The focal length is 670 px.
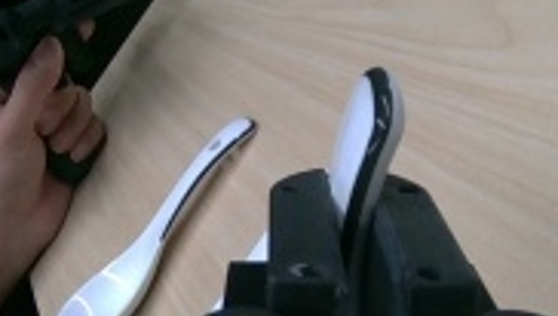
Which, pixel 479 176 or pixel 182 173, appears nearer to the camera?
pixel 479 176

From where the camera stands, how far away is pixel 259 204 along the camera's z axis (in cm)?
28.2

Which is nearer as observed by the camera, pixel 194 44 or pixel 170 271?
pixel 170 271

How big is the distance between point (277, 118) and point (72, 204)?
18.7cm

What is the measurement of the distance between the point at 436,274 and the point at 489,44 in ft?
0.571

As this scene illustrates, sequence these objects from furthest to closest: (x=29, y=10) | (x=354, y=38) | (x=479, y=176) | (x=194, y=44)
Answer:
(x=194, y=44) → (x=29, y=10) → (x=354, y=38) → (x=479, y=176)

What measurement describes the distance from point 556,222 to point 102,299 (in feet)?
0.673

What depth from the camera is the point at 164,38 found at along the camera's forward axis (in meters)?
0.459

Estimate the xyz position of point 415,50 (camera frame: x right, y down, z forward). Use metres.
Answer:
(0.052, -0.041, 0.259)

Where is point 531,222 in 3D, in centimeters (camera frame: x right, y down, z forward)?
(7.0, 1.8, 18.5)

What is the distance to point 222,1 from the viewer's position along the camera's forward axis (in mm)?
418

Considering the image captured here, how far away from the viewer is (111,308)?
0.977 ft

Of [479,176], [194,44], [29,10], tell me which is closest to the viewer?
[479,176]

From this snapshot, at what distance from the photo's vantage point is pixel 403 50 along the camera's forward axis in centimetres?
26.5

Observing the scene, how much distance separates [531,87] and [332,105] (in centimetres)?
9.1

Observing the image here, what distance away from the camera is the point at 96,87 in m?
0.510

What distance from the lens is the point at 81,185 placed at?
432 mm

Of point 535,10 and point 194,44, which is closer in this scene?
point 535,10

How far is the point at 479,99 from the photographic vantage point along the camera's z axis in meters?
0.223

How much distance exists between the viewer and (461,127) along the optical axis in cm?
22.2

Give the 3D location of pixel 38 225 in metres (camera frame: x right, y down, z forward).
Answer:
(-0.149, 0.042, 0.411)

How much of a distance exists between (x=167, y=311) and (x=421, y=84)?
0.146 m
